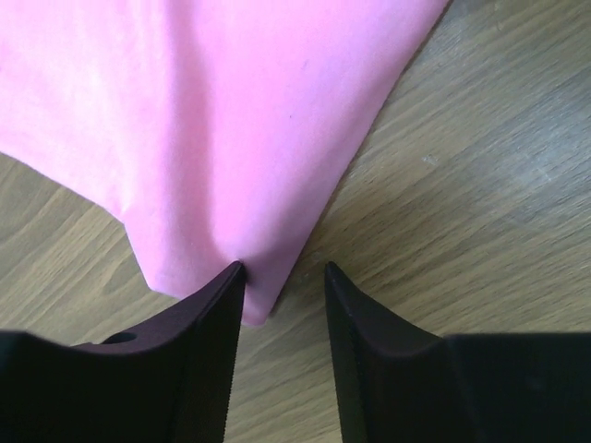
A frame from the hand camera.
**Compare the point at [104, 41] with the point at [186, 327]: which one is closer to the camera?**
the point at [186, 327]

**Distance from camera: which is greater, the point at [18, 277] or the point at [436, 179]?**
the point at [18, 277]

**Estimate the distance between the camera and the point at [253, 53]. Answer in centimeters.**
approximately 13.5 centimeters

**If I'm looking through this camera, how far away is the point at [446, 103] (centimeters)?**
approximately 12.4 centimeters

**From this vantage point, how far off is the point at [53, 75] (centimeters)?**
approximately 16.3 centimeters

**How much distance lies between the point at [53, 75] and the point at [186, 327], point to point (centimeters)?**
approximately 15.0 centimeters

